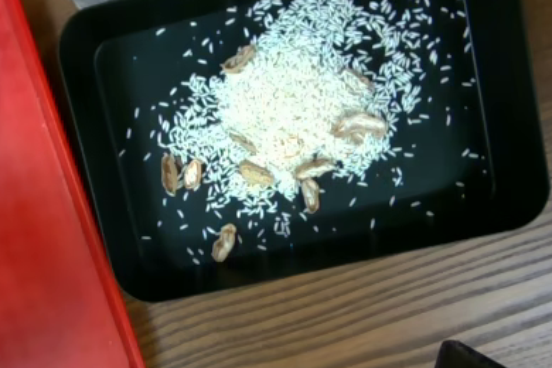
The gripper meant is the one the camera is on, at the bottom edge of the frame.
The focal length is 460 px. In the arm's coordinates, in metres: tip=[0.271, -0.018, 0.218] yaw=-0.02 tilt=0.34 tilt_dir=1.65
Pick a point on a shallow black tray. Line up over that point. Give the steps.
Shallow black tray: at (123, 65)
Going straight down, the gripper lands at: (225, 213)
Gap right in the image ≈ -0.070 m
Gap up in the image ≈ 0.101 m
Image right, in the arm's axes = (cos(yaw), sin(yaw)) = (cos(-0.02), sin(-0.02)) = (1.000, -0.020)
Image up, in the arm's axes = (-sin(yaw), cos(yaw)) = (0.020, 1.000)
Move = gap right · image right + gap up · image up = -0.070 · (1.000, -0.020) + 0.101 · (0.020, 1.000) = (-0.068, 0.102) m
Goal = tip + move = (0.271, -0.018) + (-0.068, 0.102) = (0.203, 0.084) m
Distance to move = √((-0.068)² + 0.102²) = 0.123 m
Lined up before moving (within 0.02 m)? 0.123 ≥ 0.02, so no
